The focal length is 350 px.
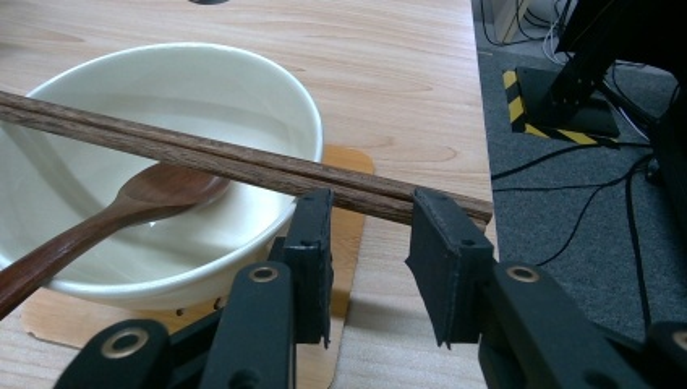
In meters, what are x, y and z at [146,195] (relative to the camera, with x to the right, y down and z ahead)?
(-0.079, 0.000, 0.141)

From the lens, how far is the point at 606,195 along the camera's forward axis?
0.999 metres

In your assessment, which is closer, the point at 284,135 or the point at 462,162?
the point at 284,135

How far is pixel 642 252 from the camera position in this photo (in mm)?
901

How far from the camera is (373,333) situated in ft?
0.527

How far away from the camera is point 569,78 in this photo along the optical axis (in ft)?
3.650

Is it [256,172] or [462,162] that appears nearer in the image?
[256,172]

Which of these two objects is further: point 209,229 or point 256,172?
point 209,229

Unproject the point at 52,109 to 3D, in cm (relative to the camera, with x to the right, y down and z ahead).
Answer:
(-9.7, -2.8, 11.6)

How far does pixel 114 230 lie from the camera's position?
11.8 centimetres

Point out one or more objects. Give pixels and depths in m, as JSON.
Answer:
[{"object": "white bowl", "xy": [153, 106], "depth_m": 0.173}]

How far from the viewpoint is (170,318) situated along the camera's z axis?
0.153 meters

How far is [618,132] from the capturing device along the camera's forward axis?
3.738 feet

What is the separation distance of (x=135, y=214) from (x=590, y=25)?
4.249 ft

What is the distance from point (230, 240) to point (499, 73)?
4.521 feet

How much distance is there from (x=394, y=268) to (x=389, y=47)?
19.8cm

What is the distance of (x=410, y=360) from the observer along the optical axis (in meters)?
0.155

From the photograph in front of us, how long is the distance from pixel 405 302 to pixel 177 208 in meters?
0.111
